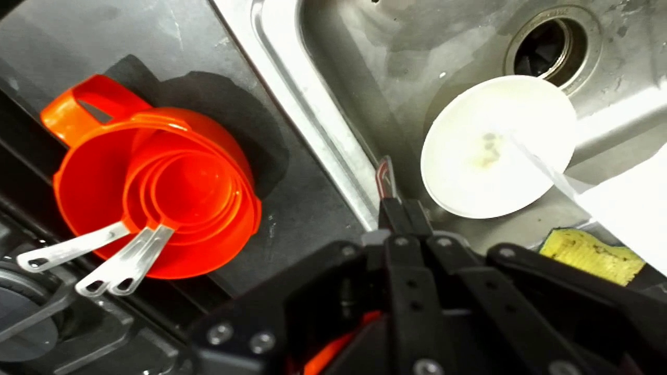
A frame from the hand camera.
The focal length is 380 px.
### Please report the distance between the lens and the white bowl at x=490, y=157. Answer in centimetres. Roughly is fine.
47 cm

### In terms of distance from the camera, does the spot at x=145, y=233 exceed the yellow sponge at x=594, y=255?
no

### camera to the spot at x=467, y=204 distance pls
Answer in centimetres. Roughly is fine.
48 cm

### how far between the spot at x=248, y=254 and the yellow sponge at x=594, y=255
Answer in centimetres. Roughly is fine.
37 cm

